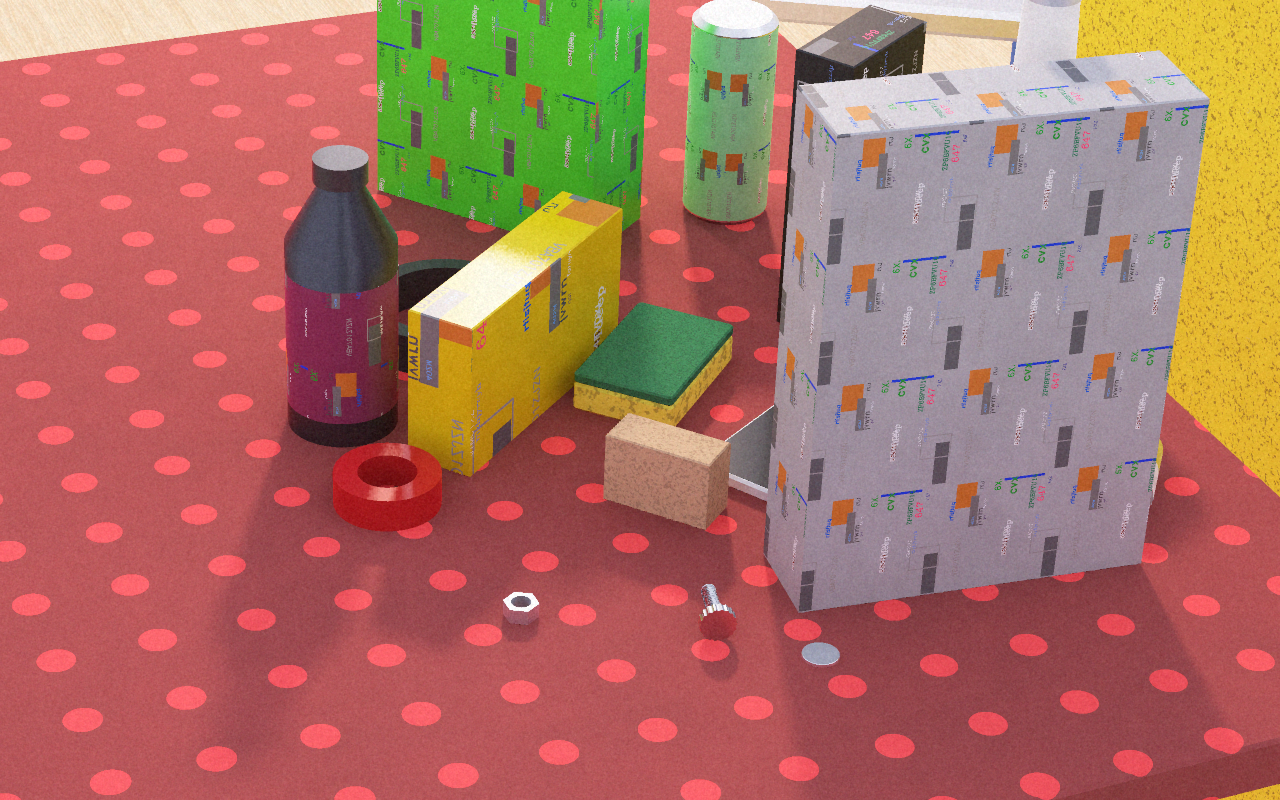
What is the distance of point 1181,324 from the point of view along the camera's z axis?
7.594 feet

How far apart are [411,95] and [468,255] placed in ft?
0.354

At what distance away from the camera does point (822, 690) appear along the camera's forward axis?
153.8cm

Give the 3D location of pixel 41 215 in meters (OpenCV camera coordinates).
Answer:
(-0.370, -0.114, 1.928)

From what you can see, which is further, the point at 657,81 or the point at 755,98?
the point at 657,81

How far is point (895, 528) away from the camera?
1.583 m

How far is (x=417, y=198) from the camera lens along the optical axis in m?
1.960

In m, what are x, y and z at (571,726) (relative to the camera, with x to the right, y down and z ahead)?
(-0.033, 0.157, 1.505)

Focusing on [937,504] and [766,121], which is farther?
[766,121]

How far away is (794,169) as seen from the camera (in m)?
1.517

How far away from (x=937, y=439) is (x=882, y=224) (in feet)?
0.435

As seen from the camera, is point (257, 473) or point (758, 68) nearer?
point (257, 473)

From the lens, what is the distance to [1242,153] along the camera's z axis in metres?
2.199

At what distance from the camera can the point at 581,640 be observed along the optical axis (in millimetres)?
1566

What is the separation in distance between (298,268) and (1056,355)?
407 mm

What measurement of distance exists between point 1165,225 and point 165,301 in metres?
0.621

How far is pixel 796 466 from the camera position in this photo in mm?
1568
